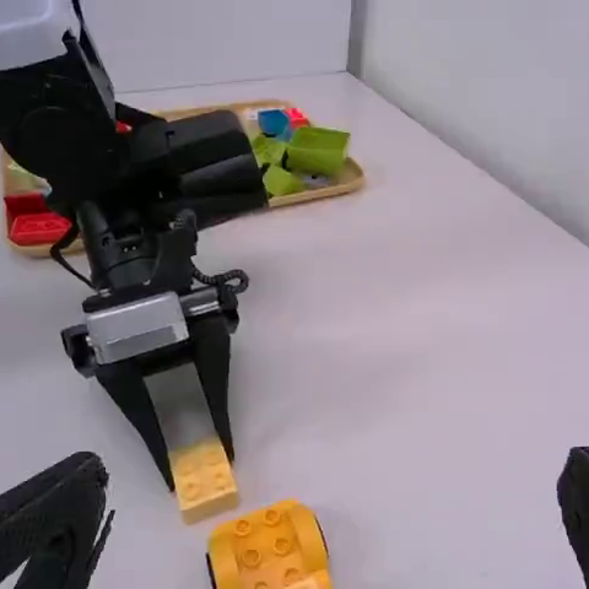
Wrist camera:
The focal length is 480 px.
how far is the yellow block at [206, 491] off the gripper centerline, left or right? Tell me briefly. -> Looks like 3 inches left.
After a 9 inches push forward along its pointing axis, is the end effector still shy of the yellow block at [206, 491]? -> no
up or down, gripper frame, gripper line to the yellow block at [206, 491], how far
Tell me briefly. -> Approximately 6 inches down.
